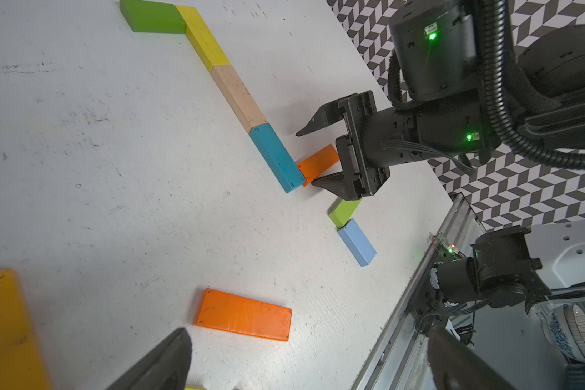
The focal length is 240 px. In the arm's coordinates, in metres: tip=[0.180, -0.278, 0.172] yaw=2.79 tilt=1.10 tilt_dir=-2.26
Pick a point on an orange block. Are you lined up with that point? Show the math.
Orange block: pixel (229, 313)
Where the gripper would land if lowered straight down: (202, 340)
Error right in the image ≈ 0.017 m
Error up in the image ≈ 0.019 m
Image right, in the arm's axes = (cos(yaw), sin(yaw)) = (cos(2.79), sin(2.79)) = (-0.939, 0.344)
Image up, in the arm's axes = (-sin(yaw), cos(yaw)) = (-0.344, -0.939)
Move = error right × image right + error up × image up = 0.017 × (-0.939, 0.344) + 0.019 × (-0.344, -0.939) = (-0.022, -0.012) m
Goal = tip + move = (0.180, -0.278) + (-0.022, -0.012) = (0.158, -0.290) m
Length of the move = √((-0.022)² + (-0.012)²) = 0.025 m
Lined up (within 0.02 m)? 0.025 ≥ 0.02, so no
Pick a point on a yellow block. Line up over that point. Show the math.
Yellow block: pixel (205, 45)
Where the gripper would land if lowered straight down: (202, 340)
Error right in the image ≈ -0.062 m
Error up in the image ≈ 0.317 m
Image right, in the arm's axes = (cos(yaw), sin(yaw)) = (cos(2.79), sin(2.79)) = (-0.939, 0.344)
Image up, in the arm's axes = (-sin(yaw), cos(yaw)) = (-0.344, -0.939)
Move = error right × image right + error up × image up = -0.062 × (-0.939, 0.344) + 0.317 × (-0.344, -0.939) = (-0.051, -0.319) m
Goal = tip + move = (0.180, -0.278) + (-0.051, -0.319) = (0.129, -0.597) m
Length of the move = √((-0.051)² + (-0.319)²) = 0.323 m
Lined up already (within 0.02 m)? 0.323 ≥ 0.02, so no
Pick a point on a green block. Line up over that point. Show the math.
Green block: pixel (151, 17)
Where the gripper would land if lowered straight down: (202, 340)
Error right in the image ≈ -0.123 m
Error up in the image ≈ 0.310 m
Image right, in the arm's axes = (cos(yaw), sin(yaw)) = (cos(2.79), sin(2.79)) = (-0.939, 0.344)
Image up, in the arm's axes = (-sin(yaw), cos(yaw)) = (-0.344, -0.939)
Move = error right × image right + error up × image up = -0.123 × (-0.939, 0.344) + 0.310 × (-0.344, -0.939) = (0.009, -0.333) m
Goal = tip + move = (0.180, -0.278) + (0.009, -0.333) = (0.189, -0.611) m
Length of the move = √(0.009² + (-0.333)²) = 0.333 m
Lined up already (within 0.02 m)? 0.333 ≥ 0.02, so no
